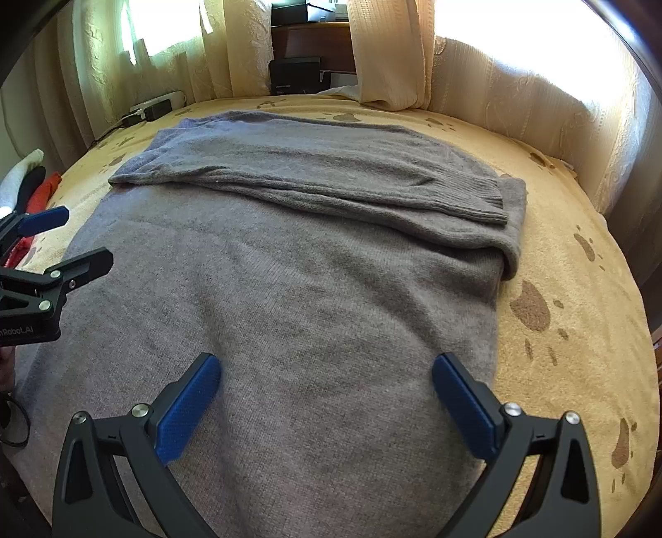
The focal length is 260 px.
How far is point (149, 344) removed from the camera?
109 mm

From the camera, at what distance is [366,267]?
13.4 centimetres

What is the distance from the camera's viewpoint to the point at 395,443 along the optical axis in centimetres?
8.5

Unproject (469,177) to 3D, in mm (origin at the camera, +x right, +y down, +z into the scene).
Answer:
(127, -92, 187)

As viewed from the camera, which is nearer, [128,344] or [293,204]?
[128,344]

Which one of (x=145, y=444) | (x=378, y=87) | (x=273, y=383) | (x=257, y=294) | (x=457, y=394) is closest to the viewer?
(x=145, y=444)

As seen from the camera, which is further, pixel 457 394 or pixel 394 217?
pixel 394 217

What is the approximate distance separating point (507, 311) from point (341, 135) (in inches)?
9.66

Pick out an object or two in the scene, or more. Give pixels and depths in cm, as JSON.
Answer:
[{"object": "ribbed cuff", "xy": [484, 199], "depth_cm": 17.5}]

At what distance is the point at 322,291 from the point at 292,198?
7.6 centimetres

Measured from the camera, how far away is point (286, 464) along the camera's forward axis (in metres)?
0.080

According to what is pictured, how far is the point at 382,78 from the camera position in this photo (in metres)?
0.303

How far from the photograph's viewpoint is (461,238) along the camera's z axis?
0.442 ft

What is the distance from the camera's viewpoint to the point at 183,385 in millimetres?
78

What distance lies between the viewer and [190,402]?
0.077 meters

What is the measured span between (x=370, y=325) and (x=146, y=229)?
0.600 ft

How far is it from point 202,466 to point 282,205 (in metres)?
0.165

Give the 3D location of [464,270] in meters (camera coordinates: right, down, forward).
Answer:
(0.077, -0.006, 0.127)
